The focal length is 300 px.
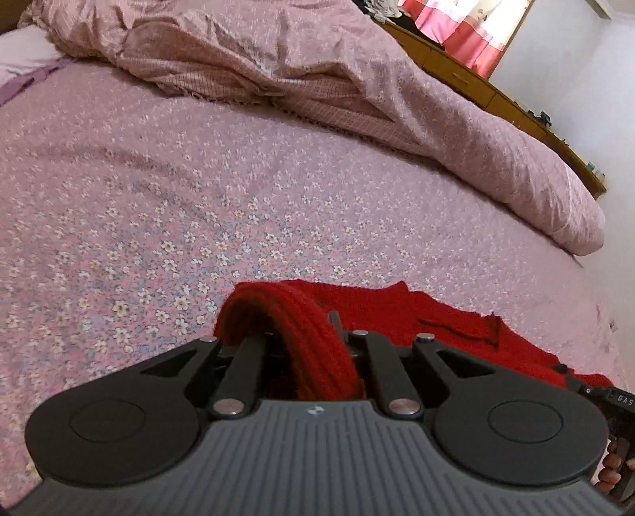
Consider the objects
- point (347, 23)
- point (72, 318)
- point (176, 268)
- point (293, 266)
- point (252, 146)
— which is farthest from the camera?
point (347, 23)

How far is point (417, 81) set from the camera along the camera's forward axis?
0.448m

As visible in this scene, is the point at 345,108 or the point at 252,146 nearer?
the point at 252,146

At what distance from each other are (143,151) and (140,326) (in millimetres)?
215

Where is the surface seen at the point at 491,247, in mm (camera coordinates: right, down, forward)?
(296, -4, 445)

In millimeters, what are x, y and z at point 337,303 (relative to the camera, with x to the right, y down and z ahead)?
(16, 43, 237)

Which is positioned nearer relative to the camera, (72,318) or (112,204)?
(72,318)

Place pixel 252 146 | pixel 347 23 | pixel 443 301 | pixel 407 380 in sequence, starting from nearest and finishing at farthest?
pixel 407 380 < pixel 443 301 < pixel 252 146 < pixel 347 23

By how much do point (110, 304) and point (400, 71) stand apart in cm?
53.6

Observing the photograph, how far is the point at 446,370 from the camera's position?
0.241ft

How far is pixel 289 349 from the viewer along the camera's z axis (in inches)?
3.58

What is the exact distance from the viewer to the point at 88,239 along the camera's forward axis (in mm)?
188

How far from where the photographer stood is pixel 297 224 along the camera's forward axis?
0.300 metres

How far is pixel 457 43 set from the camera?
1.737 m

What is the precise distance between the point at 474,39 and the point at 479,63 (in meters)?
0.240

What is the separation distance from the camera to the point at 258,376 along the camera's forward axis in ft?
0.240

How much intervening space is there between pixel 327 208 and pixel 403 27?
2.170 meters

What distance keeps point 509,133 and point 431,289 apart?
0.510m

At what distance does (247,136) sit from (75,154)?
233 millimetres

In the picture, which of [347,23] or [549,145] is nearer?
[347,23]

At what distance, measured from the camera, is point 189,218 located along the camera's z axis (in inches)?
9.82

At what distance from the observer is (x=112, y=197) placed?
0.226 m

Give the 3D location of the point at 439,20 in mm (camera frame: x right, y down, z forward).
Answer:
(974, -1834, 1682)
